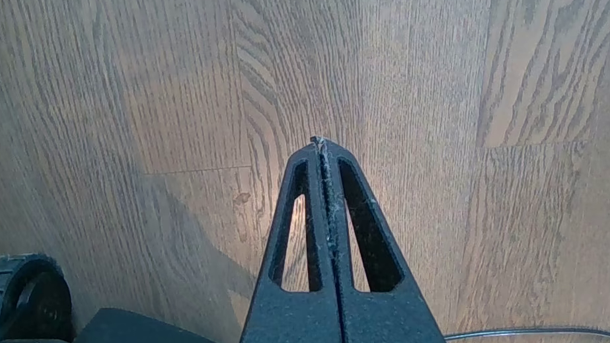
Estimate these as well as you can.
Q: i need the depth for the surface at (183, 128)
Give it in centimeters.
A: Close to 45.4 cm.
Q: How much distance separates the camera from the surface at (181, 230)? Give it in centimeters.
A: 50.5 cm.
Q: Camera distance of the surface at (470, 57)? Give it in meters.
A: I'd estimate 0.434 m.
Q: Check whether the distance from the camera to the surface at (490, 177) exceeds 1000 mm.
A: Nope
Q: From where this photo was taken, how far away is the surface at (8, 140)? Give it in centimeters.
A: It's 45.3 cm away.
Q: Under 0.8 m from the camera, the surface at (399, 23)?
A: Yep
